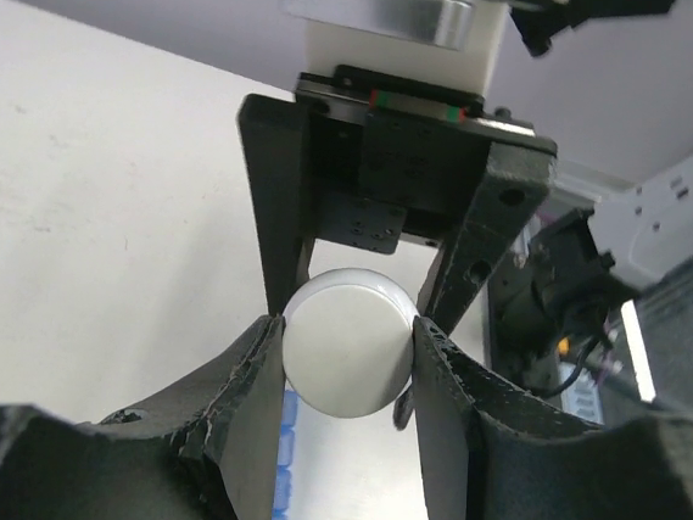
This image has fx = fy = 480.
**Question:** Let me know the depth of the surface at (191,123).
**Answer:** Around 20.6 in.

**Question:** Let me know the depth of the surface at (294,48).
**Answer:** Around 23.5 in.

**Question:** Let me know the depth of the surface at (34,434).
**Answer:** Around 1.4 in.

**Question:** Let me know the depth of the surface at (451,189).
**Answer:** Around 6.9 in.

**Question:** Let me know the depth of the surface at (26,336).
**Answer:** Around 13.9 in.

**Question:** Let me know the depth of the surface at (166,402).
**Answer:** Around 3.1 in.

